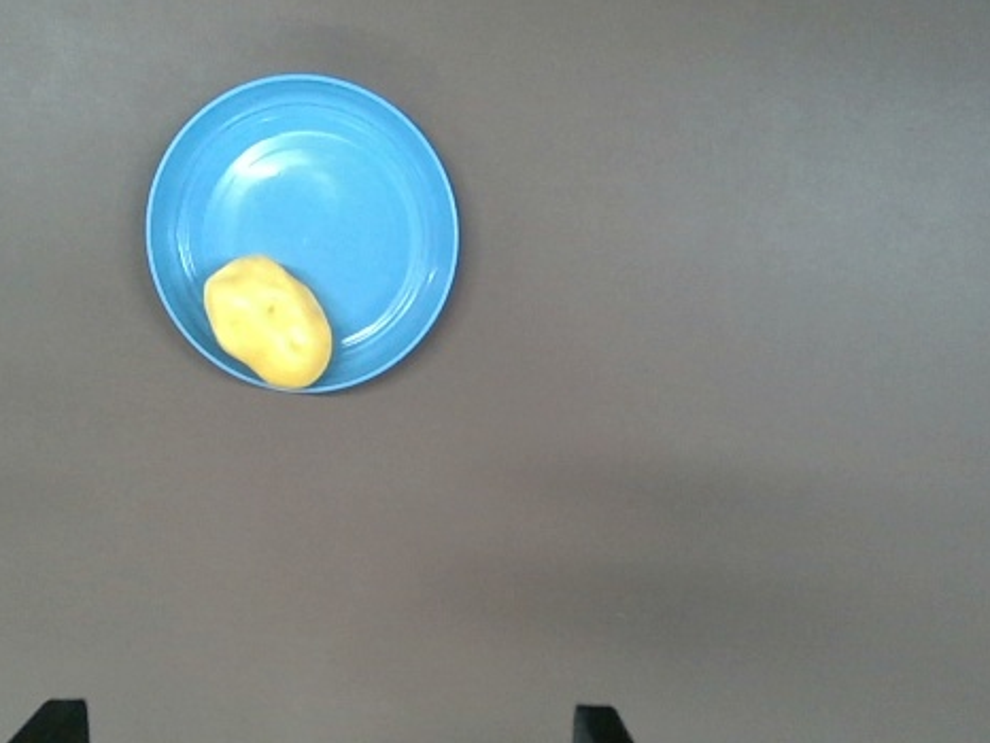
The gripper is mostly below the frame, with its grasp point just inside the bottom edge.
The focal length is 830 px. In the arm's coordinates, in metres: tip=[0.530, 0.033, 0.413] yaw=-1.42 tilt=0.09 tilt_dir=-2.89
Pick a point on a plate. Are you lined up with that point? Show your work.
Plate: at (345, 175)
Spot straight below the gripper: (364, 388)
Offset right in the image ≈ -0.009 m
Offset up in the image ≈ 0.142 m
Image right, in the arm's axes = (cos(yaw), sin(yaw)) = (cos(-1.42), sin(-1.42)) = (0.150, -0.989)
Image up, in the arm's axes = (-sin(yaw), cos(yaw)) = (0.989, 0.150)
Move = offset right · image right + offset up · image up = -0.009 · (0.150, -0.989) + 0.142 · (0.989, 0.150) = (0.139, 0.030) m
New position = tip + move = (0.530, 0.033) + (0.139, 0.030) = (0.669, 0.063) m
Length of the move = √(0.139² + 0.030²) = 0.142 m
Lined up (within 0.02 m)? 0.142 ≥ 0.02, so no
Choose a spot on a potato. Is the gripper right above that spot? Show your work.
Potato: at (268, 321)
Spot straight below the gripper: (364, 388)
Offset right in the image ≈ -0.057 m
Offset up in the image ≈ 0.051 m
Image right, in the arm's axes = (cos(yaw), sin(yaw)) = (cos(-1.42), sin(-1.42)) = (0.150, -0.989)
Image up, in the arm's axes = (-sin(yaw), cos(yaw)) = (0.989, 0.150)
Move = offset right · image right + offset up · image up = -0.057 · (0.150, -0.989) + 0.051 · (0.989, 0.150) = (0.042, 0.064) m
New position = tip + move = (0.530, 0.033) + (0.042, 0.064) = (0.572, 0.097) m
Length of the move = √(0.042² + 0.064²) = 0.077 m
Lined up (within 0.02 m)? 0.077 ≥ 0.02, so no
